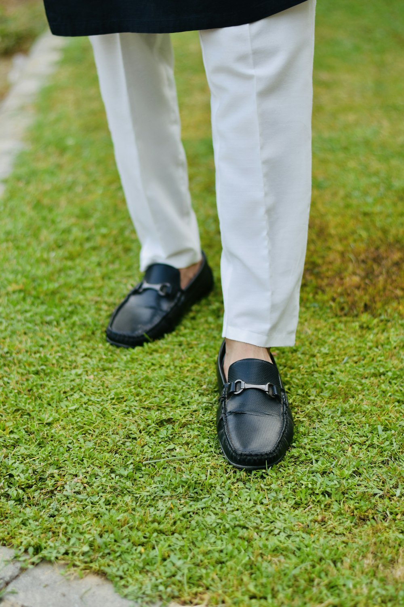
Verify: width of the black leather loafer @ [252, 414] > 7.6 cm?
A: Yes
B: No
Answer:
A
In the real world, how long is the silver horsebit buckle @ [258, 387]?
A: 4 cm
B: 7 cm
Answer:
B
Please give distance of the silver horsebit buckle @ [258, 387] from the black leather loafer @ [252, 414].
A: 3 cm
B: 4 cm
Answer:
B
